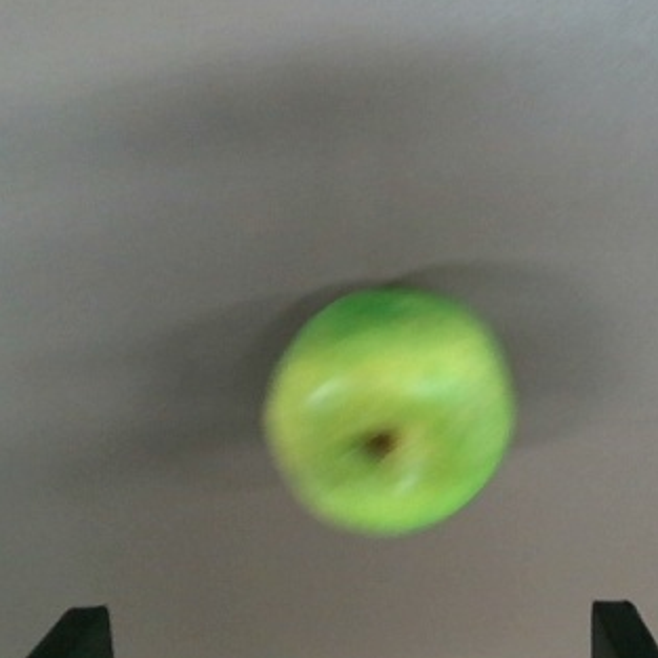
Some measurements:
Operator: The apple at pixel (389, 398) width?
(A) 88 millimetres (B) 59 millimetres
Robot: A
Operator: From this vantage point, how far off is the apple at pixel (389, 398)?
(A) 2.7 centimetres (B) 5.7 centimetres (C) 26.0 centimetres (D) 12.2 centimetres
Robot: C
